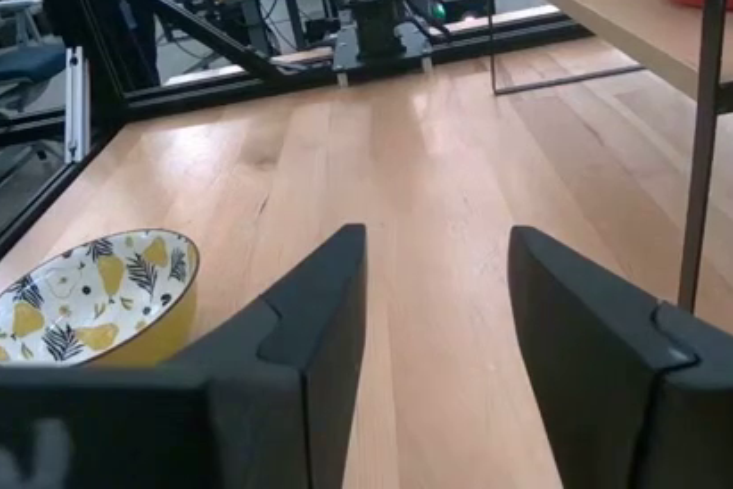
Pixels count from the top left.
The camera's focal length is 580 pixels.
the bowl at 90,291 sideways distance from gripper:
20cm left.
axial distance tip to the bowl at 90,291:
22cm.
